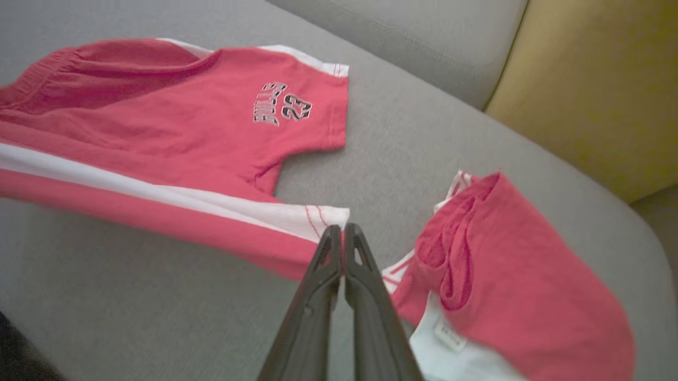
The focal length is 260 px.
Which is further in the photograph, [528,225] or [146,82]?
[146,82]

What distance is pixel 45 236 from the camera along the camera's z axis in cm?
22.0

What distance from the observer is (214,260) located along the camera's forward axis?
0.22 m

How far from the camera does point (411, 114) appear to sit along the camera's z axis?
328 mm

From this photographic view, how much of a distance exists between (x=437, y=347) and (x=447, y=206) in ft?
0.39

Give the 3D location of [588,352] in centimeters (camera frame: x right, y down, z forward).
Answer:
(19.7, 11.2, 19.7)

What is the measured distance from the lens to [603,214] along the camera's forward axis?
331mm

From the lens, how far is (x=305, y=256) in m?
0.13

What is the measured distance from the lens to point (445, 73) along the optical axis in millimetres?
490

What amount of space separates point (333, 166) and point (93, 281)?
233 mm

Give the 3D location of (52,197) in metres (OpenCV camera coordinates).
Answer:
(-0.174, -0.009, 0.151)

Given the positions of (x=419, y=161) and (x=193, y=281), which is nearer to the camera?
(x=193, y=281)

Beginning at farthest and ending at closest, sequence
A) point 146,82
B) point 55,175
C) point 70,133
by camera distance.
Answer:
1. point 146,82
2. point 70,133
3. point 55,175

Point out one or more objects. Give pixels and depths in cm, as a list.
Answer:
- hem (323, 217): 12.7 cm

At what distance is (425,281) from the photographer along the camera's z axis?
0.21 meters

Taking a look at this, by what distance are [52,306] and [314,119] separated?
28.5cm

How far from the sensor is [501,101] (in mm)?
482

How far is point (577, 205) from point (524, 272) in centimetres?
19.3
